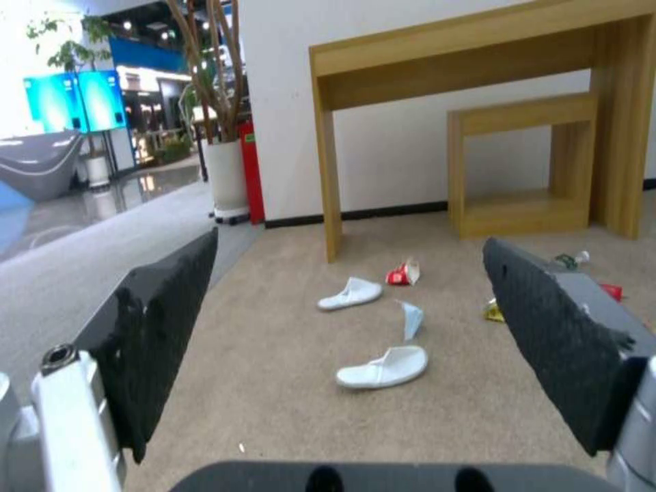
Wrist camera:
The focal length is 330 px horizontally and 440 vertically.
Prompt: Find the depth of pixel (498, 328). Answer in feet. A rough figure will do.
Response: 3 ft

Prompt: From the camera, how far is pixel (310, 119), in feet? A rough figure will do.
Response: 7 ft

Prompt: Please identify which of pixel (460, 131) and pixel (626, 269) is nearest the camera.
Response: pixel (626, 269)

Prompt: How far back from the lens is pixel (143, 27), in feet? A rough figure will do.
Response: 22 ft

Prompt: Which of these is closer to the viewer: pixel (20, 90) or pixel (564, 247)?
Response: pixel (564, 247)

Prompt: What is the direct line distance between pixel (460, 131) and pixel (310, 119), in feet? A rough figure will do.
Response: 3 ft

